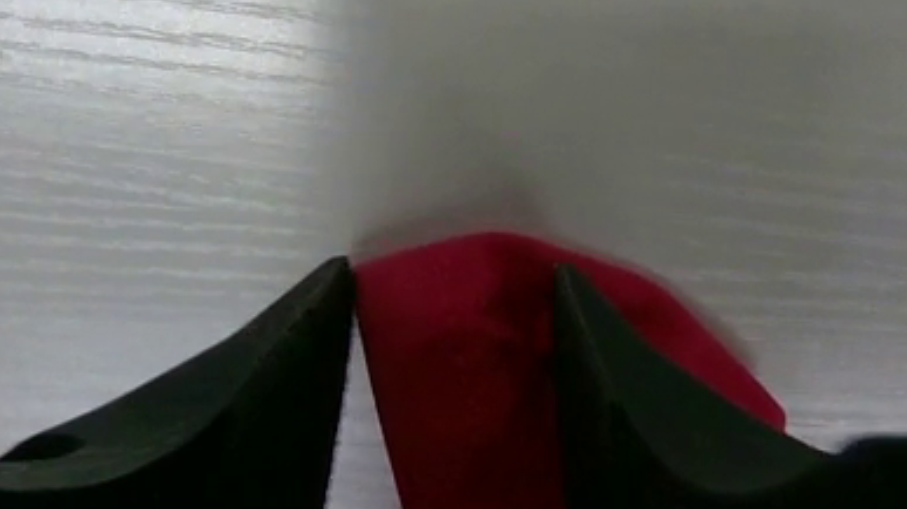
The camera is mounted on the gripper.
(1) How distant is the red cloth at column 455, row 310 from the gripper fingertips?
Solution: It measures 0.8 cm.
